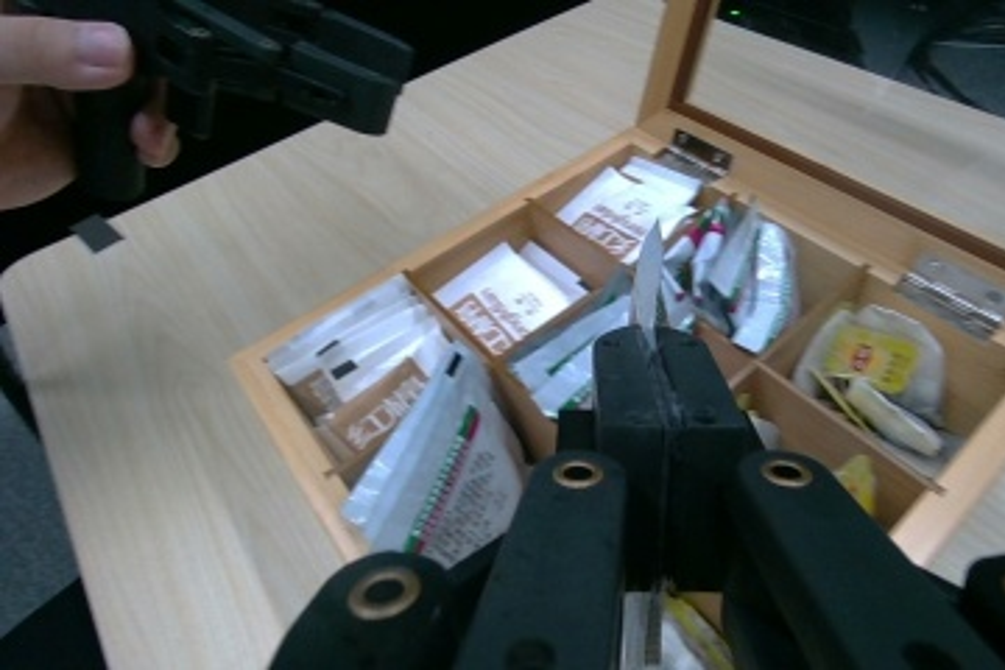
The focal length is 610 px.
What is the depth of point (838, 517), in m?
0.063
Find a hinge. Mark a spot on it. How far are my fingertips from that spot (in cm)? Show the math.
Where the fingertips would meet: pixel (638, 370), depth ≈ 11.2 cm
Hinge: pixel (950, 291), depth ≈ 23.5 cm
Forward = object depth − fingertip depth = 23.5 − 11.2 = 12.3 cm
Right of the fingertips ≈ 13.2 cm
Down from the fingertips ≈ -2.3 cm
Distance = √(forward² + right² + down²) = √(12.3² + 13.2² + (-2.3)²) = 18.2 cm
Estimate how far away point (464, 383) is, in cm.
21.3
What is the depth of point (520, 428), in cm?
24.4
